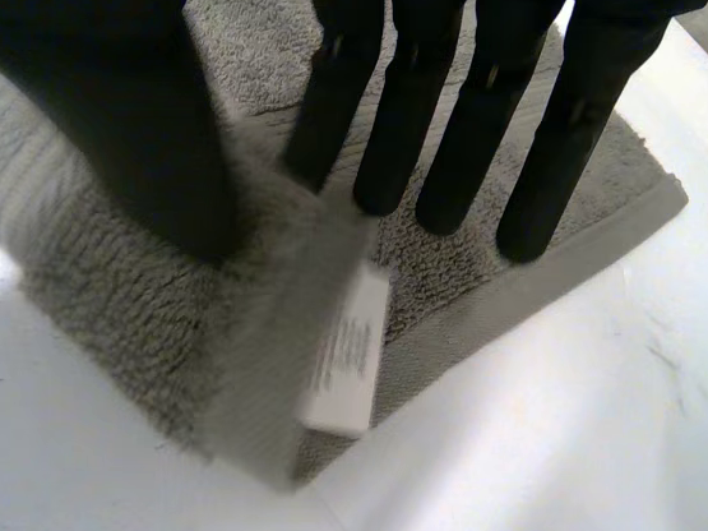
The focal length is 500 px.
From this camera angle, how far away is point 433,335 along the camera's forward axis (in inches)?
6.95

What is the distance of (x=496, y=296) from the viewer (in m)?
0.19

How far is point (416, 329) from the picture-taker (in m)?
0.17

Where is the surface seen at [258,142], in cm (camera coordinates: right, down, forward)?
(-3.4, -4.3, 17.8)

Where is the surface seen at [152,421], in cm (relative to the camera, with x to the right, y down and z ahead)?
(-5.4, 4.2, 13.4)

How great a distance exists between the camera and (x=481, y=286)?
19.3cm

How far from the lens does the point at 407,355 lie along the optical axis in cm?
16.9

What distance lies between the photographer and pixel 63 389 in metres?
0.13

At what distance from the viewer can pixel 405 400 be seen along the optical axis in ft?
0.54

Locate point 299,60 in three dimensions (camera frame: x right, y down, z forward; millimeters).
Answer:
(-21, -80, 197)

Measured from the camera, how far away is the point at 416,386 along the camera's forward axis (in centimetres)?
16.7

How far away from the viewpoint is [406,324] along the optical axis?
174 mm
